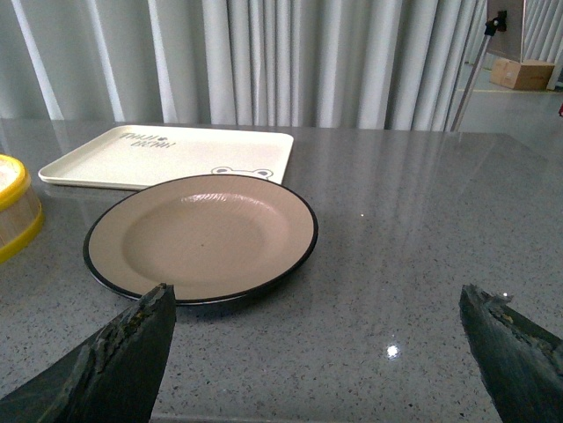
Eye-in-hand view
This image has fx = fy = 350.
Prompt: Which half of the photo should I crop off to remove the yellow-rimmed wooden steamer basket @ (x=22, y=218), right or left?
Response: Left

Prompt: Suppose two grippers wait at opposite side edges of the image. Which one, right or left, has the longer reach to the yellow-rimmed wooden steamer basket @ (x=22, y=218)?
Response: Right

